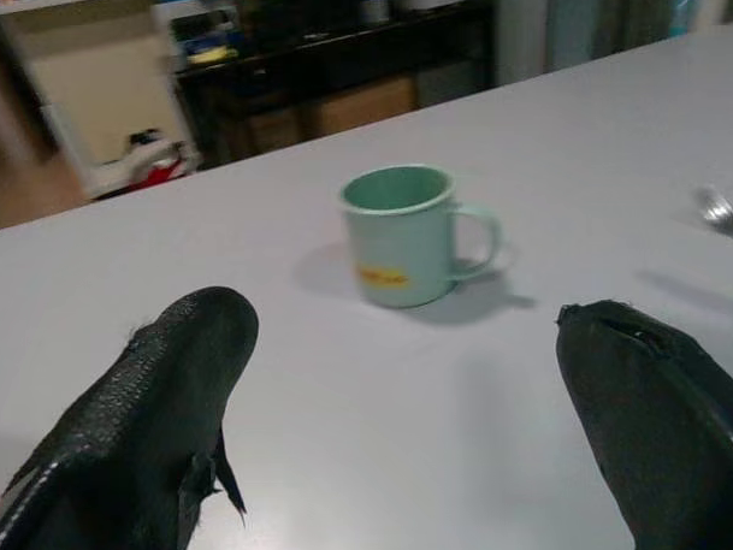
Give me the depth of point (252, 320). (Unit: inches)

4.1 in, roughly.

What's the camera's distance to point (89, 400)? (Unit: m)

Approximately 0.062 m.

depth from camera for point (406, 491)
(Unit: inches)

9.2 in or so.

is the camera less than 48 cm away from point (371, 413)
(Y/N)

Y

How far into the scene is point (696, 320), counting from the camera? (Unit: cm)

About 29.8 cm.

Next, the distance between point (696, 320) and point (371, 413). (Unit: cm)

My estimate is 20.5 cm.

